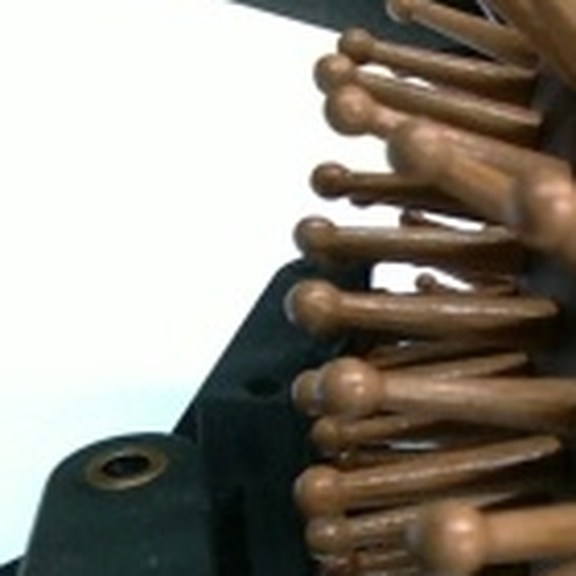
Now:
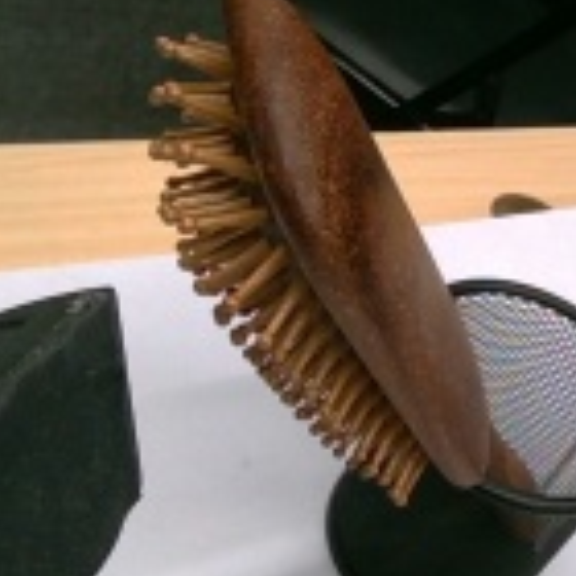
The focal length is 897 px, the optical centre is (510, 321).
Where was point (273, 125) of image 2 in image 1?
moved
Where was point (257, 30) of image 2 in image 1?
moved
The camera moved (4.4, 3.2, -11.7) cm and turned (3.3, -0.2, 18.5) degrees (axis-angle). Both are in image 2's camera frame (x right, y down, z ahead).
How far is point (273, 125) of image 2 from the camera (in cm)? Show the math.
Match in image 1: it moved, so can't triangulate
Depth ≈ 14.7 cm
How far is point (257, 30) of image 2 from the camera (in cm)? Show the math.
Match in image 1: it moved, so can't triangulate
Depth ≈ 15.9 cm
